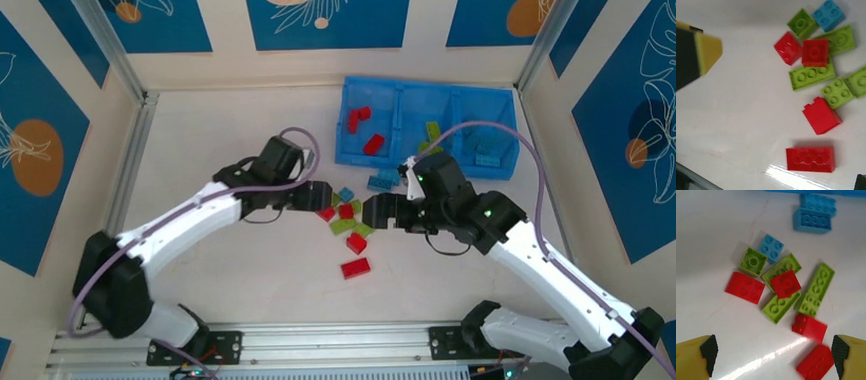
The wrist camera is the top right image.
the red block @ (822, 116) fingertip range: 7.2 in
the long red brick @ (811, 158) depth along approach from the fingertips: 5.8 in
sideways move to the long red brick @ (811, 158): 2.5 in right
